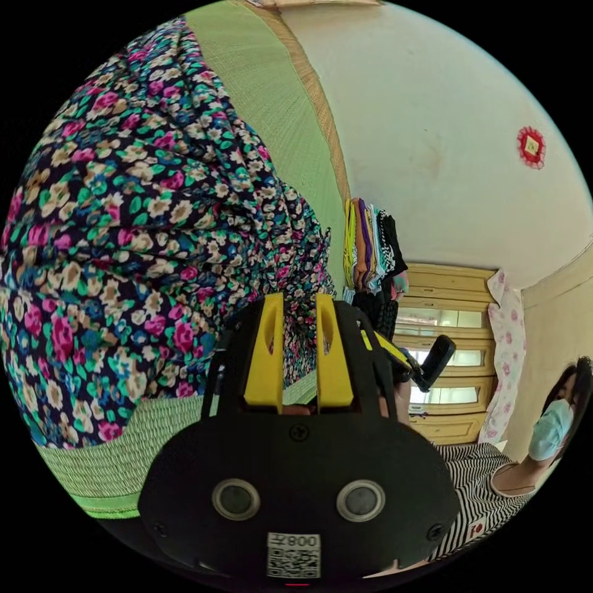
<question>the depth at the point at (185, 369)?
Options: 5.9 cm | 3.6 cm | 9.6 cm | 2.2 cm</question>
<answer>9.6 cm</answer>
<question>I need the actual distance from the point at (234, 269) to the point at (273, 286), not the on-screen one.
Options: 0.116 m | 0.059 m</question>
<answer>0.059 m</answer>
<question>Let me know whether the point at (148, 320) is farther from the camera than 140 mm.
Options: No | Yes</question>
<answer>No</answer>
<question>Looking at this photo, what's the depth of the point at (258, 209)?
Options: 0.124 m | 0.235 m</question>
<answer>0.124 m</answer>
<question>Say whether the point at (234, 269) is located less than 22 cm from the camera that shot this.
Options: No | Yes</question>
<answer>Yes</answer>
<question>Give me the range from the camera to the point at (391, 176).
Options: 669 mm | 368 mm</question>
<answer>669 mm</answer>
